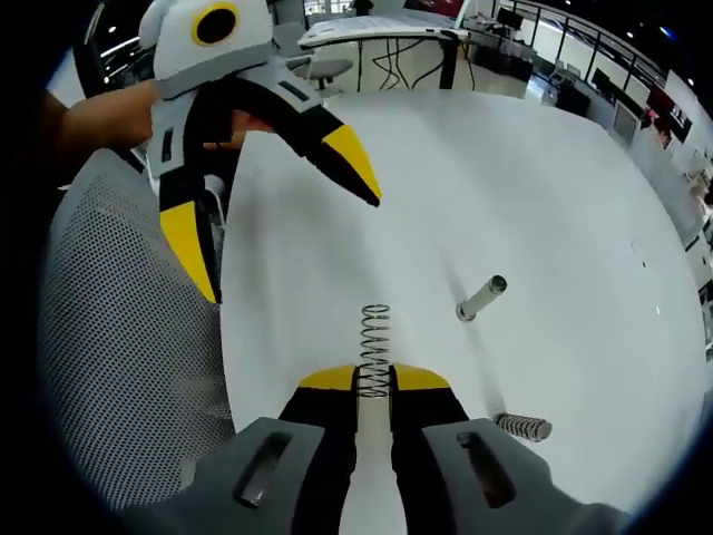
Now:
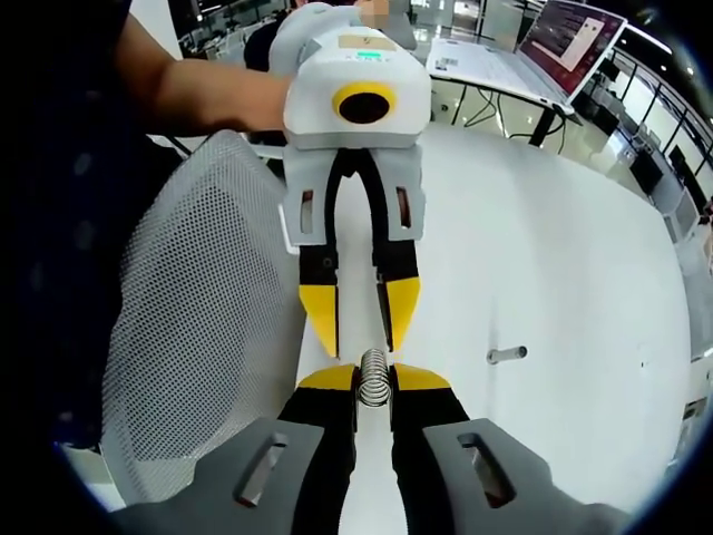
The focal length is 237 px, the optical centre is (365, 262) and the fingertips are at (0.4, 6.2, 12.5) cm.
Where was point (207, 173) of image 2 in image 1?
[86, 194]
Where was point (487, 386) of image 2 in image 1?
[471, 346]
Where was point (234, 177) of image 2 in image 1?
[112, 193]
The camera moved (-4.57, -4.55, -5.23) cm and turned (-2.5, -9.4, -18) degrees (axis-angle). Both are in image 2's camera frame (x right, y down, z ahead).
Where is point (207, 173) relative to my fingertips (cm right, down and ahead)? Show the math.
Same point in image 1: (86, 194)
Lens distortion: too large to triangulate
Depth ≈ 15.3 cm
Right of the camera ≈ -13.0 cm
Down from the camera ≈ -7.3 cm
Offset = (right, down, depth) - fingertips = (-13.0, -7.3, 15.3) - (0.4, 6.2, 12.5) = (-13.4, -13.5, 2.8) cm
Would closing now pinch that exact spot? no
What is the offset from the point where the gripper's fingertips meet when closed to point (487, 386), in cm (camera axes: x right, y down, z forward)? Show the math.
Same point in image 1: (471, 346)
Lens distortion: too large to triangulate
Depth ≈ 20.1 cm
Right of the camera ≈ 12.9 cm
Down from the camera ≈ 13.1 cm
Offset = (right, down, depth) - fingertips = (12.9, 13.1, 20.1) - (0.4, 6.2, 12.5) = (12.5, 6.9, 7.6) cm
Would closing now pinch that exact spot? no
